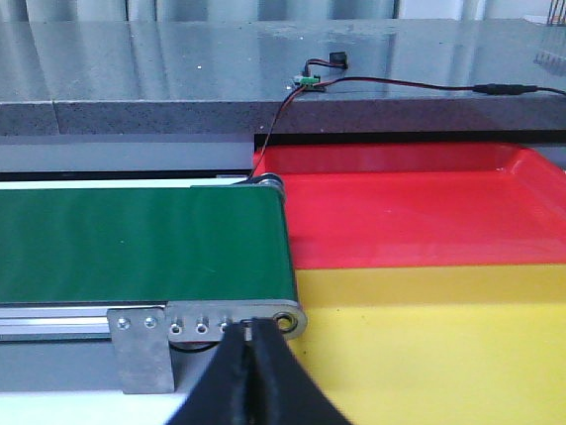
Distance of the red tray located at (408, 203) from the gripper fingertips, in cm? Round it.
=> About 45 centimeters.
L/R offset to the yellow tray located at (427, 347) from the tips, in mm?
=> Right 122 millimeters.
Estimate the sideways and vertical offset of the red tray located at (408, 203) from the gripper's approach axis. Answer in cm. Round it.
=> Right 17 centimeters / down 9 centimeters.
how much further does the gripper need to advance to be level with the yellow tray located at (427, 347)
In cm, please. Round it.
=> About 19 centimeters.
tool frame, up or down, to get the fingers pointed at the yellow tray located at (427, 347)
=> Down.
